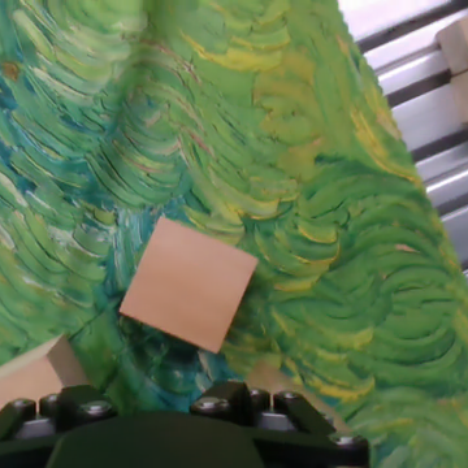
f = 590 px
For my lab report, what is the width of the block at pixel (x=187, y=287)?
approximately 2.3 in
